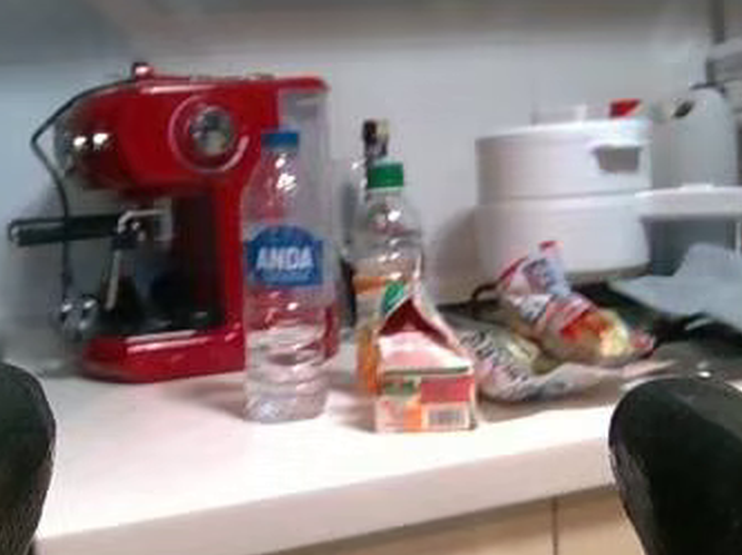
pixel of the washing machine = not in frame
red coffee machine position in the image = (181, 226)
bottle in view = YES
